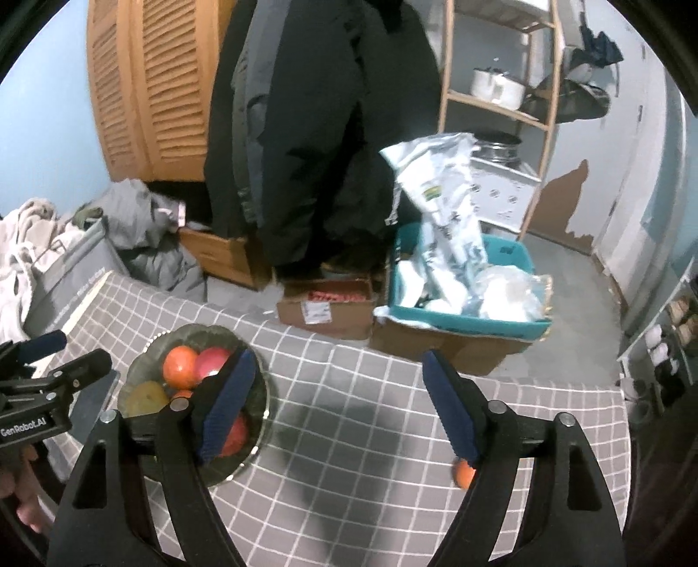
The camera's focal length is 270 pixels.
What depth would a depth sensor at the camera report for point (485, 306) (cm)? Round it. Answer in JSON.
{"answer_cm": 48}
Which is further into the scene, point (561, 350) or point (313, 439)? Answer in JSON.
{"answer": "point (561, 350)"}
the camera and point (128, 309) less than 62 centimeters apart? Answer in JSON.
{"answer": true}
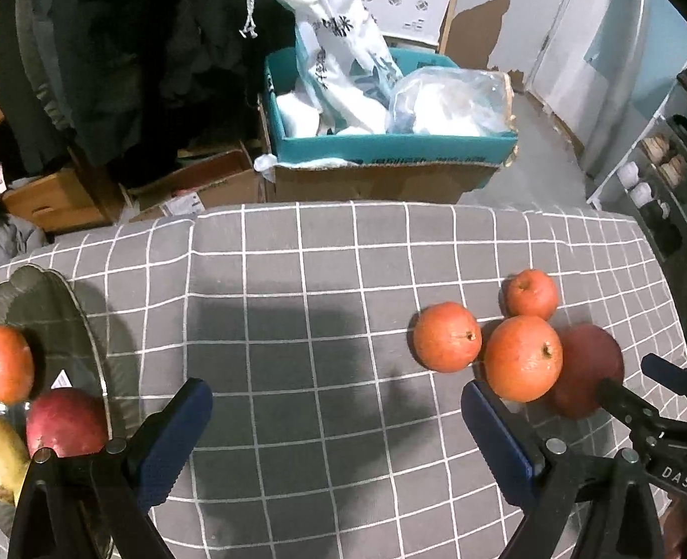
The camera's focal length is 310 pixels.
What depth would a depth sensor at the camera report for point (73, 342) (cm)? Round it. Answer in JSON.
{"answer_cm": 17}
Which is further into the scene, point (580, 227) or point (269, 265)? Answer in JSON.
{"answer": "point (580, 227)"}
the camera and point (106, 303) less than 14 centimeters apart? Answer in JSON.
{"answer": false}
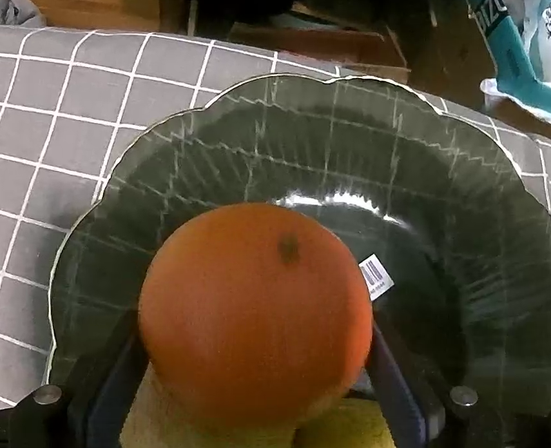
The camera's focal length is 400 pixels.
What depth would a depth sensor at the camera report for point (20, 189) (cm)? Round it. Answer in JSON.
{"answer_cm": 19}
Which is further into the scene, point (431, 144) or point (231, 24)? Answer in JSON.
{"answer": "point (231, 24)"}
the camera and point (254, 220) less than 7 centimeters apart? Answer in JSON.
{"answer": false}
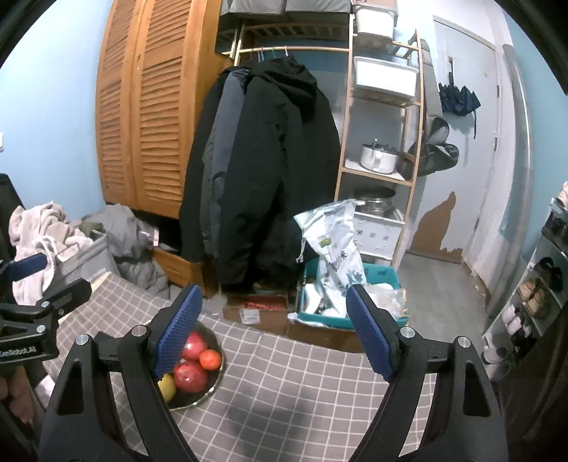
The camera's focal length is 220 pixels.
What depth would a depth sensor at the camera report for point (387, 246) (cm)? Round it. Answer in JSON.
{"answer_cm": 77}
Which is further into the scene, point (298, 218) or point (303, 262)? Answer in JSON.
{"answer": "point (303, 262)"}
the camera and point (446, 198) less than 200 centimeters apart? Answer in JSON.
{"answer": true}
